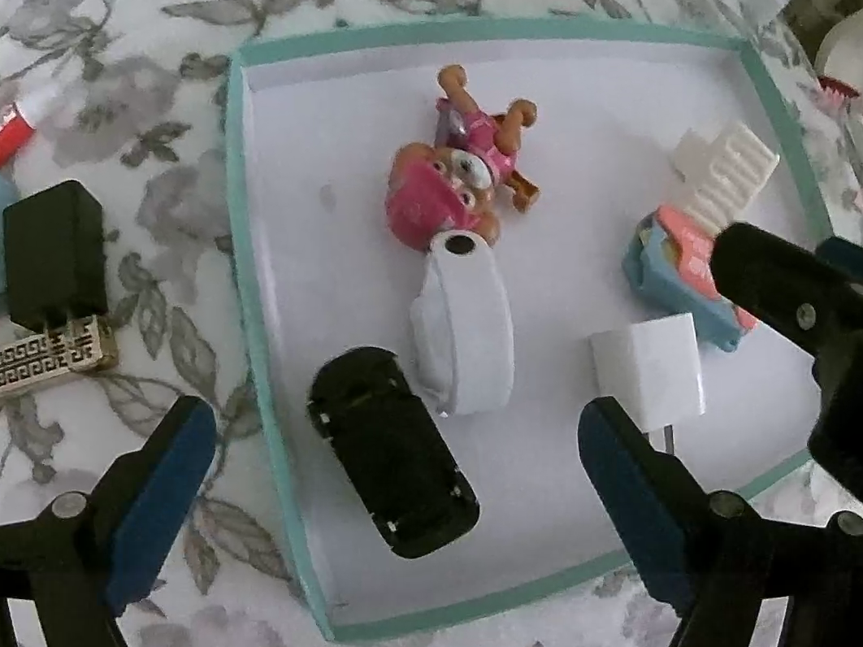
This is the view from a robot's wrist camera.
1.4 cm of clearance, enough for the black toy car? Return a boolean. False
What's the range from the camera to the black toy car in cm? 16.0 cm
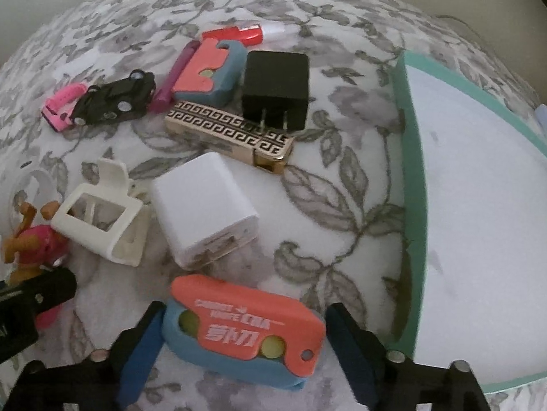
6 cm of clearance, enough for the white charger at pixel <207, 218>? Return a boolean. True
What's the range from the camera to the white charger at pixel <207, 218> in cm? 10.8 cm
